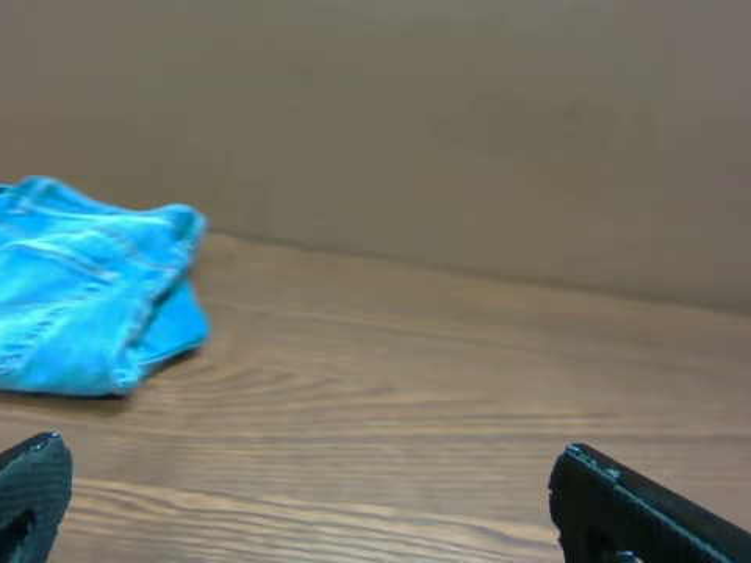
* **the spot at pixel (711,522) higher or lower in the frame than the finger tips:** lower
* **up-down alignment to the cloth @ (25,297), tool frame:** 3.8 inches down
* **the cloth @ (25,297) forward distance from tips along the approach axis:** 9.8 inches
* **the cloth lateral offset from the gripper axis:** 8.2 inches left
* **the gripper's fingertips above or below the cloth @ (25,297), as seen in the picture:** below
